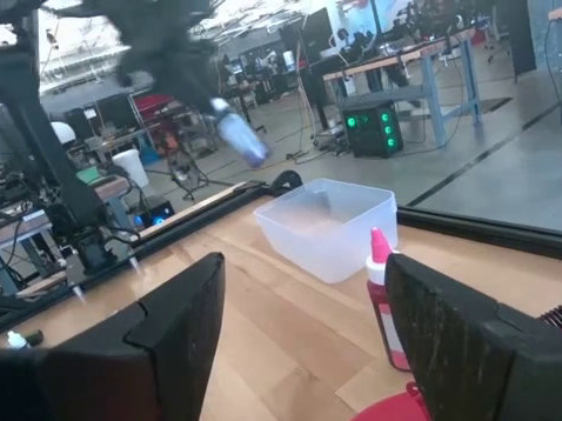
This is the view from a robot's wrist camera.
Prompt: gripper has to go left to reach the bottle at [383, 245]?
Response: No.

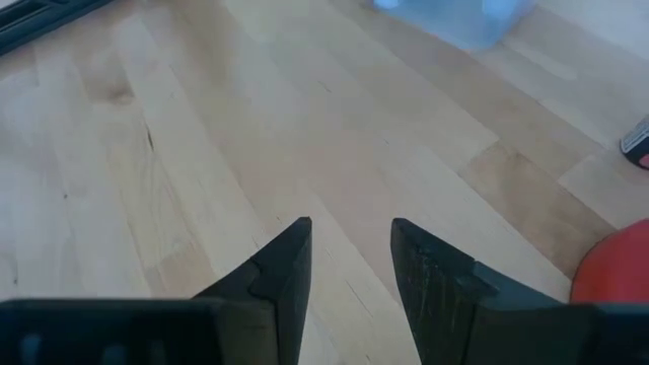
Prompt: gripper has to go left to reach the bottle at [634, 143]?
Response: No.

